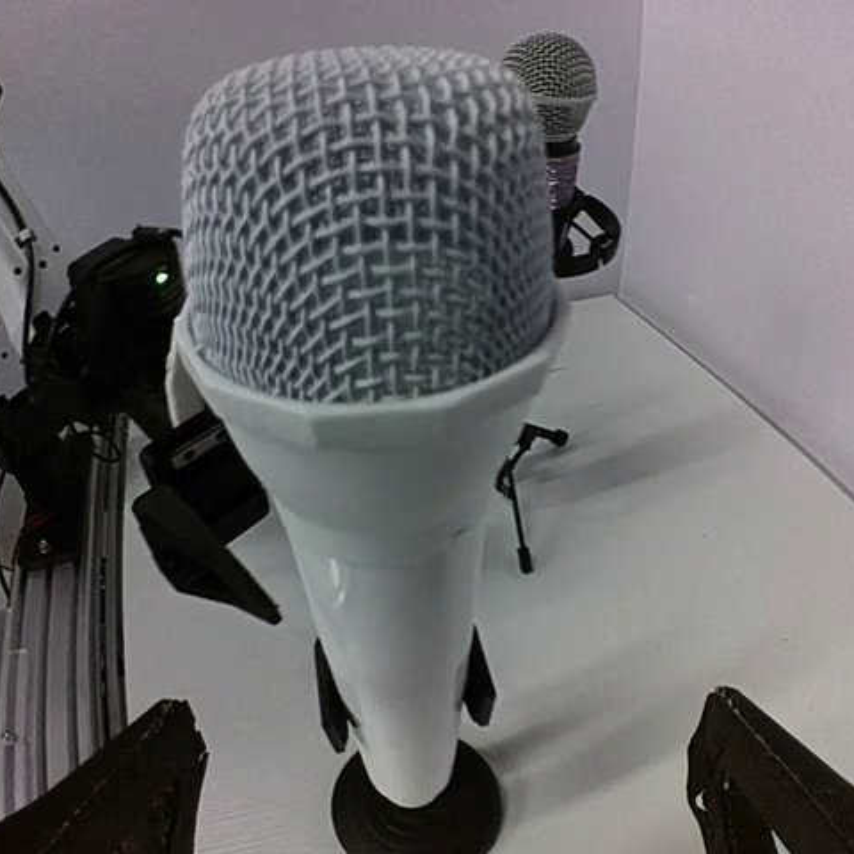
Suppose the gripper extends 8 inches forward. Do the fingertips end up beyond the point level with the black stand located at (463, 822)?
yes
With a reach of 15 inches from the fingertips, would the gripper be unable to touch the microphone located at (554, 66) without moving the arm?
no
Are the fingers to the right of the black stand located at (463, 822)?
no
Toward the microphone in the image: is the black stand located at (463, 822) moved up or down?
up
